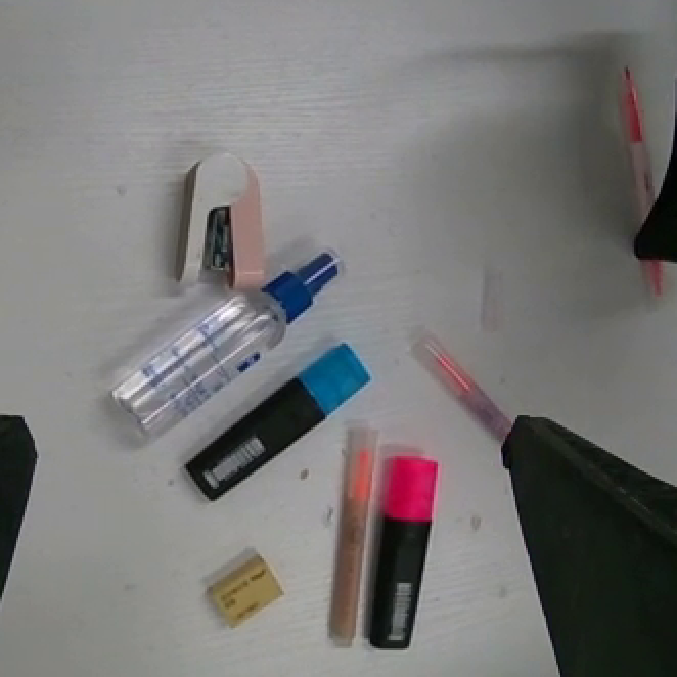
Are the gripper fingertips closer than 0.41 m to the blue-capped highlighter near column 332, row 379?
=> Yep
